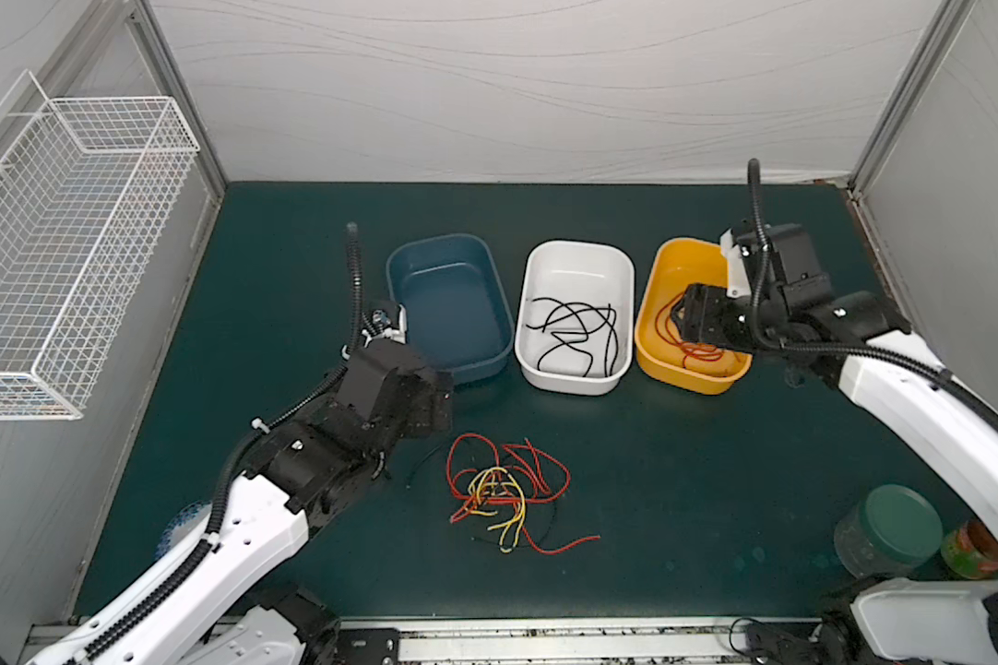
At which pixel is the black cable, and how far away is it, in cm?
(571, 324), 104.2 cm
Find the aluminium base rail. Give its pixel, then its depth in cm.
(796, 659), 74.7 cm
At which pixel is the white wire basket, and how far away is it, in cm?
(13, 287), 69.4 cm
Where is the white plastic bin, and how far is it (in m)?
(574, 309), 1.051 m
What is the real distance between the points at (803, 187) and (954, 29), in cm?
35.2
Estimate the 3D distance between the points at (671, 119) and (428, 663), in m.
0.89
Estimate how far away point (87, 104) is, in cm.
77.4
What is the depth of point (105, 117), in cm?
78.4
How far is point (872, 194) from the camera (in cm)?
126.4
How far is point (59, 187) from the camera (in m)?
0.78
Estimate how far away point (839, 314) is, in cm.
58.2
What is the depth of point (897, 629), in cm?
60.6
